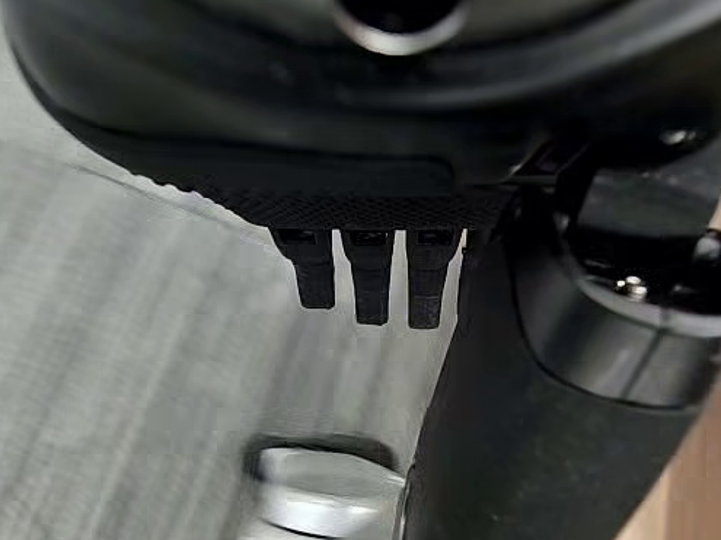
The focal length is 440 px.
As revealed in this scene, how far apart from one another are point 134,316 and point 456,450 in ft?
1.93

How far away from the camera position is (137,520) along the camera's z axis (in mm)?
514

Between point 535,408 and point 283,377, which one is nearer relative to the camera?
point 535,408

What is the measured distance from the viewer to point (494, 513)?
0.07 metres

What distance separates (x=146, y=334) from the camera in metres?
0.57

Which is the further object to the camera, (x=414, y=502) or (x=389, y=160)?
(x=414, y=502)

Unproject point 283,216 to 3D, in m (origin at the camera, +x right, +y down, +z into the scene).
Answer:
(-0.014, -0.010, 0.085)

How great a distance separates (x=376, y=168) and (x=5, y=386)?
63.6 centimetres

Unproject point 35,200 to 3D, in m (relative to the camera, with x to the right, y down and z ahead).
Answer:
(-0.400, -0.084, 0.598)

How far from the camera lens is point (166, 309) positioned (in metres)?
0.59

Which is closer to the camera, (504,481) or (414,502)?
(504,481)

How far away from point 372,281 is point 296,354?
0.47 meters

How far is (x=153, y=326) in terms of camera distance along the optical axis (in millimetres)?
578

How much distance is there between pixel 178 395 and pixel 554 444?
57.6 centimetres

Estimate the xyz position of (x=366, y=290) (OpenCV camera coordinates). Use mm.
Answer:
(2, 8, 161)

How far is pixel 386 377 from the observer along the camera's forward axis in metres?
0.61

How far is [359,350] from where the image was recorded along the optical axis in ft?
2.01

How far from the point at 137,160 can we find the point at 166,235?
0.59 meters

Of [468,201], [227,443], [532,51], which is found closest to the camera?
[532,51]

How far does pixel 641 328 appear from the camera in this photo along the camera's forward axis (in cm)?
4.8

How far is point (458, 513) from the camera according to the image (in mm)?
73

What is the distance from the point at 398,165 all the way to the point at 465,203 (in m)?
0.02

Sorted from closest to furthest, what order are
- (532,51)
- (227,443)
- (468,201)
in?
(532,51), (468,201), (227,443)
